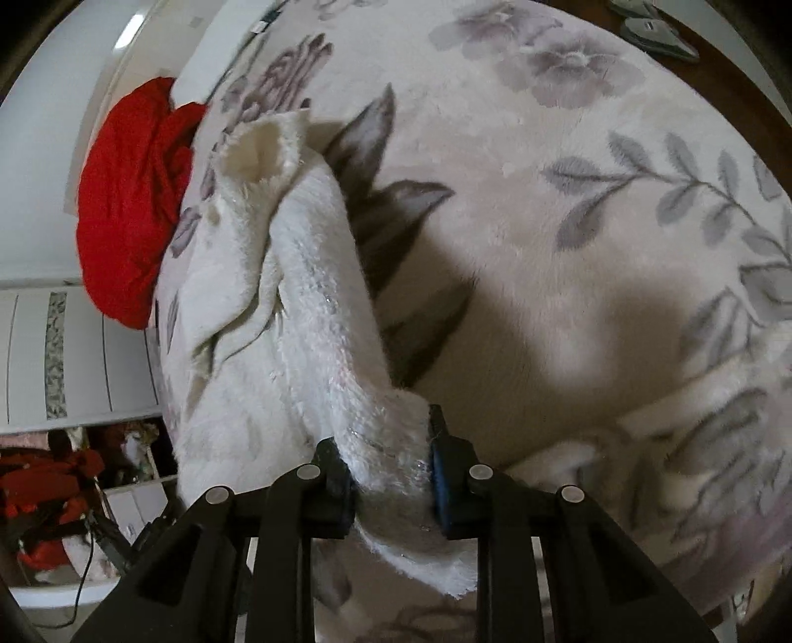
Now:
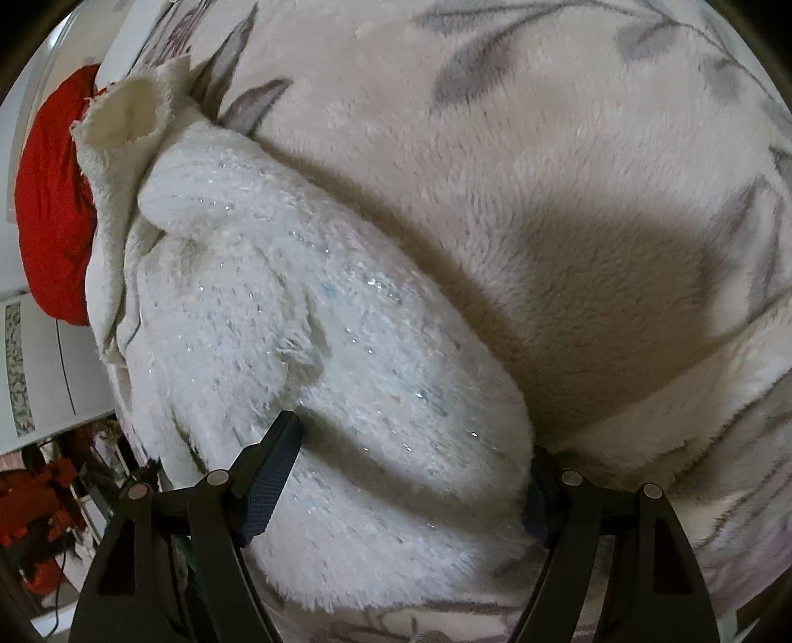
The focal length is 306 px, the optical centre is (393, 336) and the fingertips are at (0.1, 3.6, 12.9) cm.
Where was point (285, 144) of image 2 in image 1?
[453, 243]
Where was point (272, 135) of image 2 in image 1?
[439, 232]
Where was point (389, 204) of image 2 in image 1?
[529, 307]
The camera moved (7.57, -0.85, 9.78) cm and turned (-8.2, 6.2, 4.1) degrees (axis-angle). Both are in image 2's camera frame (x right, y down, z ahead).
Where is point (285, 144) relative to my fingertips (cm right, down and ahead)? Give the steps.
Match in image 1: (453, 243)
Lens distortion: too large to triangulate
Depth ≈ 13.4 cm
Right of the camera ≈ -5.8 cm
Down from the camera ≈ -10.4 cm
From the fingertips = (right, down, depth) − fingertips = (-5.8, -10.4, 13.4) − (0.1, 3.6, 12.9) = (-5.9, -14.0, 0.5) cm
Between the fingers? no
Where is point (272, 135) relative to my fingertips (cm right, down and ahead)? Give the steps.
Match in image 1: (439, 232)
Lens distortion: too large to triangulate
Depth ≈ 14.0 cm
Right of the camera ≈ -7.1 cm
Down from the camera ≈ -11.8 cm
From the fingertips = (right, down, depth) − fingertips = (-7.1, -11.8, 14.0) − (0.1, 3.6, 12.9) = (-7.2, -15.4, 1.1) cm
Between the fingers? no
